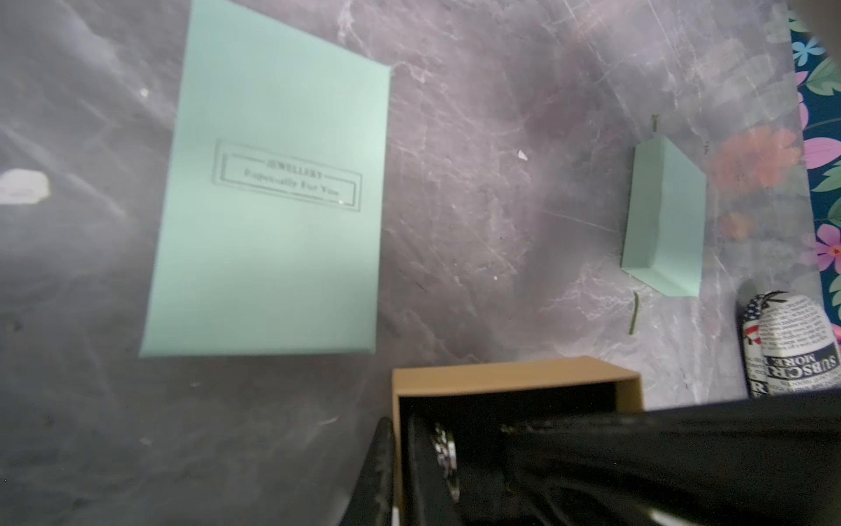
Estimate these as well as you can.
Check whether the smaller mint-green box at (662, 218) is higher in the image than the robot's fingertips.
Yes.
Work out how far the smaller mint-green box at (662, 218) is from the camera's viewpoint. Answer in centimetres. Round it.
About 17 cm.
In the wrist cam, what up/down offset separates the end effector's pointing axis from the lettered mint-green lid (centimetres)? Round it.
Jog 7 cm up.
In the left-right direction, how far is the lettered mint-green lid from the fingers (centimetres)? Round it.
3 cm to the left, roughly.
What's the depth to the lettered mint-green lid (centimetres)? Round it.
Roughly 7 cm.
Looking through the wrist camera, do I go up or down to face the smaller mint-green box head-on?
Up, in the image.
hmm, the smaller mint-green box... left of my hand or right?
Confirmed: right.
